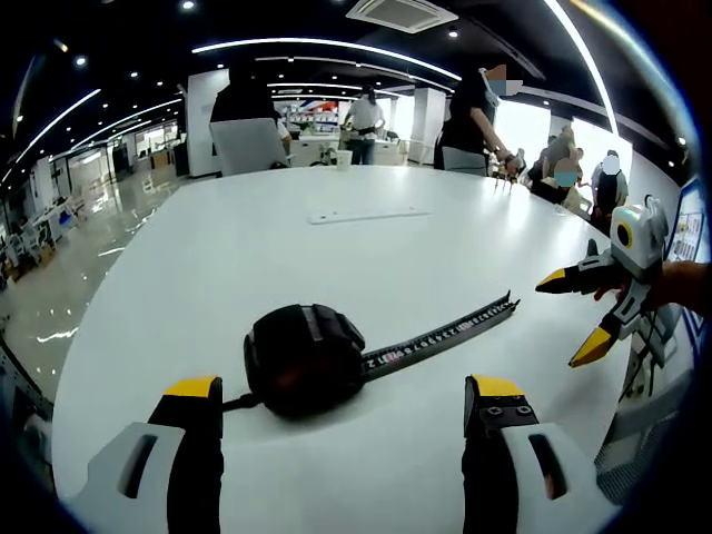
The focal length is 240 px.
A string stretched from the surface at (437, 315) to the surface at (250, 424) would measure 23.9 cm.
A string stretched from the surface at (306, 283) to the surface at (312, 428) would measure 19.4 cm.
A string stretched from the surface at (542, 309) to the surface at (406, 347) would measure 26.7 cm.
The surface at (542, 309) has a depth from the camera of 28.7 cm.
Of the surface at (250, 424) and the surface at (406, 347), the lower depth value goes to the surface at (250, 424).
Compared with the surface at (312, 428), the surface at (437, 315) is farther from the lens by 11.6 cm.
